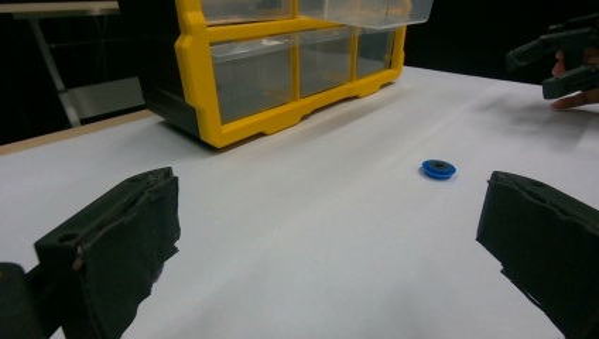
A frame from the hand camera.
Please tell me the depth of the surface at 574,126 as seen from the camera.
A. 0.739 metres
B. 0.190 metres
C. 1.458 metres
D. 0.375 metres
D
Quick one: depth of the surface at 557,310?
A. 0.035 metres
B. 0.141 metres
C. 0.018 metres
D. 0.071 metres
D
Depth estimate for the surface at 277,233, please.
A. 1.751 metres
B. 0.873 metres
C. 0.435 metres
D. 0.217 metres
D
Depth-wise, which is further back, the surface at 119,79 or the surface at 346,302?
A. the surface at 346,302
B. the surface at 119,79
B
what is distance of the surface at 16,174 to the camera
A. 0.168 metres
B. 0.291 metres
B
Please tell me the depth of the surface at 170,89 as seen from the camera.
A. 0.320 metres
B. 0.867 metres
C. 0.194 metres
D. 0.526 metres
A
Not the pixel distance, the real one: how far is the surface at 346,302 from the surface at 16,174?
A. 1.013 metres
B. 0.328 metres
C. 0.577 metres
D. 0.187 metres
B
